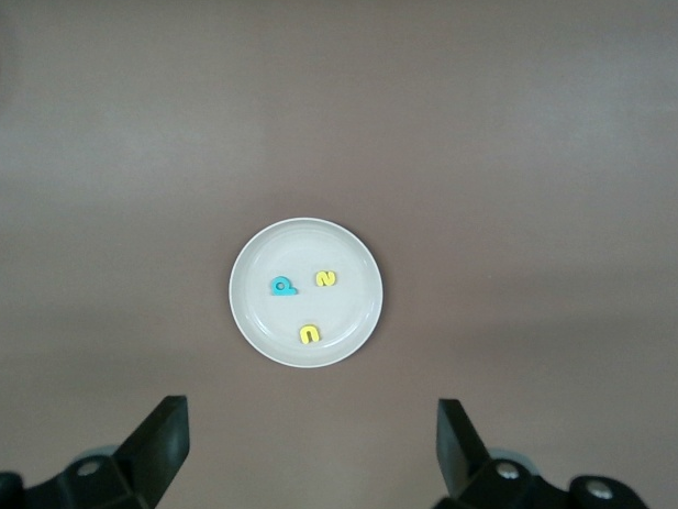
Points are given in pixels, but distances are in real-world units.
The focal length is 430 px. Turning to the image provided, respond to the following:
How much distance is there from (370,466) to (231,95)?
0.544 meters

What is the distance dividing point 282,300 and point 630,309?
46.5cm

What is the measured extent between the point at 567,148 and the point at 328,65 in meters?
0.322

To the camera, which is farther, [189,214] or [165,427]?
[189,214]

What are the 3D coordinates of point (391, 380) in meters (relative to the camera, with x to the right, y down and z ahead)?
(0.073, 0.175, 0.587)

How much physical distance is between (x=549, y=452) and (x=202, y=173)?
0.614m

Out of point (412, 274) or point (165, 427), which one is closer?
point (165, 427)

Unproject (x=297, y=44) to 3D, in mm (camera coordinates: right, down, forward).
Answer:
(-52, -263, 530)

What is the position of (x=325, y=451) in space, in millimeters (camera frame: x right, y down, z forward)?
(-19, 281, 607)

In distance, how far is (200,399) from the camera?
603 mm

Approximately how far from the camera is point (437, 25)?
0.520 meters

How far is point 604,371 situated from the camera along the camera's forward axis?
1.879 feet

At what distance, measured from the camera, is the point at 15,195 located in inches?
22.49

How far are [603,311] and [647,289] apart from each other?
0.063 m

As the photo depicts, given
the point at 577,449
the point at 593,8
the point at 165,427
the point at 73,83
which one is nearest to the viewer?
the point at 165,427

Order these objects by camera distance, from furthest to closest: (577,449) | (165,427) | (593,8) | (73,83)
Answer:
(577,449) > (73,83) > (593,8) > (165,427)

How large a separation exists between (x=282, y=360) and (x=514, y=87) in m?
0.461

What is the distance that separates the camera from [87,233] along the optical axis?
575mm

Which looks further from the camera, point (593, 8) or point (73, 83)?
point (73, 83)

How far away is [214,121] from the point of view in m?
0.547

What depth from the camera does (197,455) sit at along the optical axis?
2.021 feet

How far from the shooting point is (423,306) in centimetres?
57.0

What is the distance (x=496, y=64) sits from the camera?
52.3 centimetres
